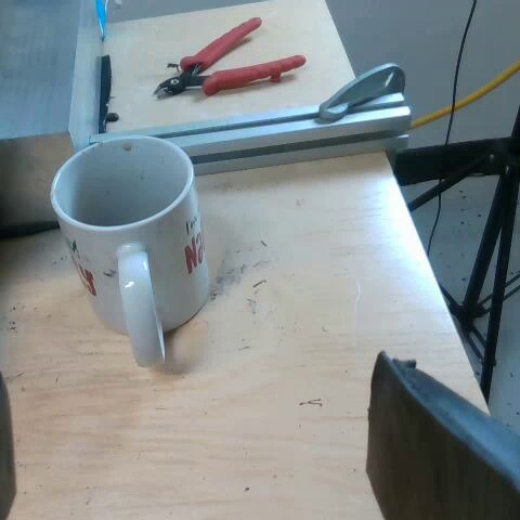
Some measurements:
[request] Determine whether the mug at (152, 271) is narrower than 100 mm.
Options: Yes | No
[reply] Yes
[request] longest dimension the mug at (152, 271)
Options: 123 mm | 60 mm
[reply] 123 mm
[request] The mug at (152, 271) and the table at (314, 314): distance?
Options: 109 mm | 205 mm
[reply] 109 mm
